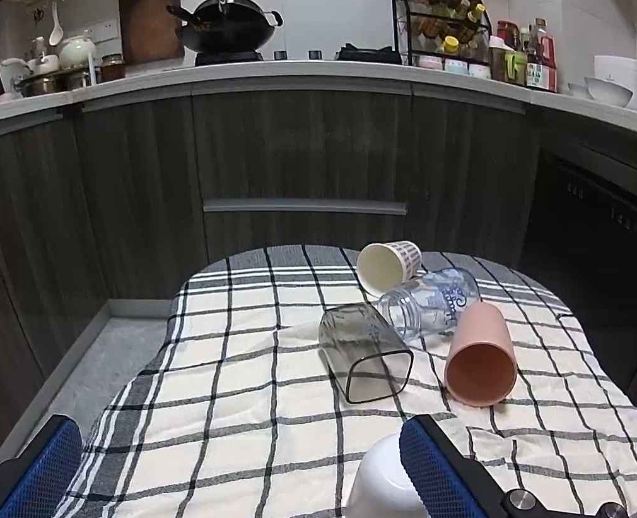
- Could you tell me how far apart the white cup near (386, 501) and the point at (333, 144) really are? No need to be exact.
- ~0.96 metres
- which is nearer, the spice rack near (440, 21) or the checked cloth near (245, 448)
- The checked cloth, it seems.
- Looking at this photo, would you say the pink cup near (482, 361) is nearer to the camera than the point at (19, 76)? (yes/no)
- Yes.
- What's the range from the camera to the white cup near (386, 501)? No need to be exact.
- Its depth is about 0.20 metres.
- Which is closer to where the photo was taken from, the cream patterned cup near (390, 266) or the wok near (225, 28)?
- The cream patterned cup is in front.
- What's the distance to the point at (31, 373) from the camera position? No need to be exact.
- It's 0.76 metres away.
- how far behind the point at (397, 328), depth-wise, is the point at (333, 144)? No need to be exact.
- It's 0.61 metres farther away.
- Would the point at (399, 383) be more than 0.2 metres from the camera in this shot? (yes/no)
- Yes.
